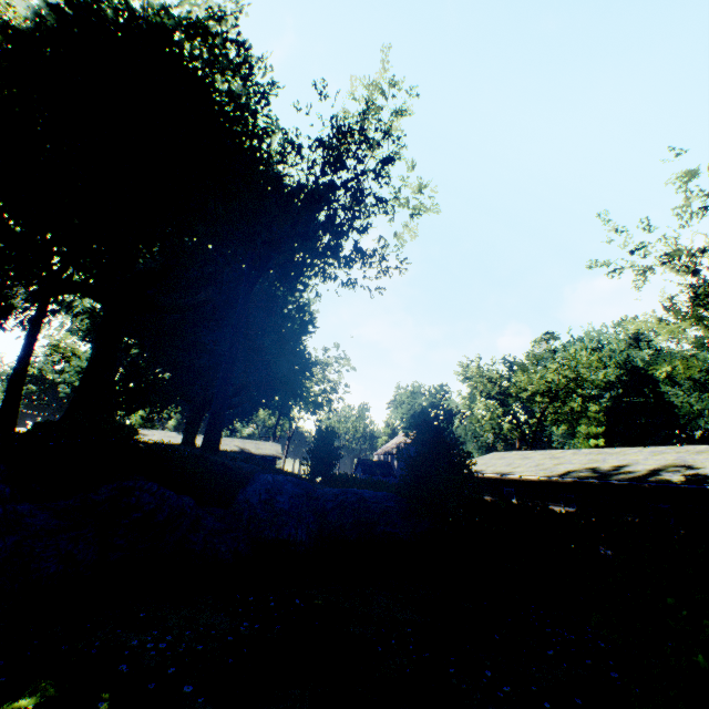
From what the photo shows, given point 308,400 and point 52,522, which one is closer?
point 52,522

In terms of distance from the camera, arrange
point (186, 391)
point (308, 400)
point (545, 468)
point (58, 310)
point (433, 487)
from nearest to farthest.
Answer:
point (433, 487) → point (545, 468) → point (58, 310) → point (186, 391) → point (308, 400)

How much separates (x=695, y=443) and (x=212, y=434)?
96070mm

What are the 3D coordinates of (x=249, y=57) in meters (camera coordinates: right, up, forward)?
(-6.19, 17.59, 20.97)

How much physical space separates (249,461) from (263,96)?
20.9 meters

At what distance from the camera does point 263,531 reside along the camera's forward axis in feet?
38.0

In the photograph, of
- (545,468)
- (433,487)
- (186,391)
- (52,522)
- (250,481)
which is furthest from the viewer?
(186,391)

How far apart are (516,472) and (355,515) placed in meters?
16.0

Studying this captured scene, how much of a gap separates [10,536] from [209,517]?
4.76 metres

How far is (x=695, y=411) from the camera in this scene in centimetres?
5419

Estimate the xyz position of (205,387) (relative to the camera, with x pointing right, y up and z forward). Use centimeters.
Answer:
(-1581, -347, 3762)

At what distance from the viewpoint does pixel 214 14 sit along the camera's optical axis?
21109mm

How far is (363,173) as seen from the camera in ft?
65.0

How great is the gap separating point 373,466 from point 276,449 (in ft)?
52.2

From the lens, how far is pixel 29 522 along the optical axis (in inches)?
329

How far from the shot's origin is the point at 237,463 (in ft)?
48.5

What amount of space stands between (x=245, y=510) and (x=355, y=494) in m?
3.80

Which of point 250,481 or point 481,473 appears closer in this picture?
point 250,481

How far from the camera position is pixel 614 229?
27.2m

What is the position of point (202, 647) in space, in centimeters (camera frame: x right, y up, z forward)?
(-245, -471, 570)

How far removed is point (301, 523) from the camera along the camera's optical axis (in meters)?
11.9

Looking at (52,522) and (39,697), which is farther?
(52,522)

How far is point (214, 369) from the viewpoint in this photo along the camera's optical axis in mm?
37531
